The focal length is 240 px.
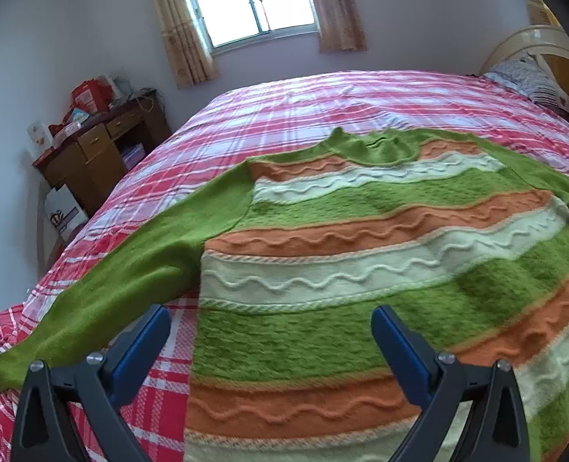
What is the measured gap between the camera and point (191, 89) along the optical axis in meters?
1.720

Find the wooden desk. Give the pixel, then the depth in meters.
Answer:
(102,146), 1.143 meters

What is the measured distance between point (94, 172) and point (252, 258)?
1508mm

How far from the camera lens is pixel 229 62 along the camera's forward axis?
1.595 meters

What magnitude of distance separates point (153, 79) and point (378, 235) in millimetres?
2344

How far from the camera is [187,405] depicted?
0.102 m

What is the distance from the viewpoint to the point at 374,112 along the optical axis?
403 millimetres

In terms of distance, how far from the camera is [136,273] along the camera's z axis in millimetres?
179

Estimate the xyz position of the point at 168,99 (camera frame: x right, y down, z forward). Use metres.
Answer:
(-1.020, -1.205, 1.757)

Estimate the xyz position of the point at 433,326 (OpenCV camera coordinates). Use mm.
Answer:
(90, 55, 115)

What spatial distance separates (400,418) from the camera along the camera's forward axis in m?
0.083

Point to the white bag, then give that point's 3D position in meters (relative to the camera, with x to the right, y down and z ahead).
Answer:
[63,213], at (-1.504, -0.130, 1.122)

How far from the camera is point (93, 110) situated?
4.234 ft

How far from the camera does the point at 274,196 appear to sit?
9.42 inches

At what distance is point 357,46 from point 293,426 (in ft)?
6.782

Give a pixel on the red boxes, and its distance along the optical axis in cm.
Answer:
(92, 93), 121.9 cm

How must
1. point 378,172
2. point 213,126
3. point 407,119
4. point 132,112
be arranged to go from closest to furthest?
point 378,172 < point 407,119 < point 213,126 < point 132,112

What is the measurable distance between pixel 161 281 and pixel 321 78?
3.359ft

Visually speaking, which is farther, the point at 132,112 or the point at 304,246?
the point at 132,112

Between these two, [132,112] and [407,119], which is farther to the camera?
[132,112]
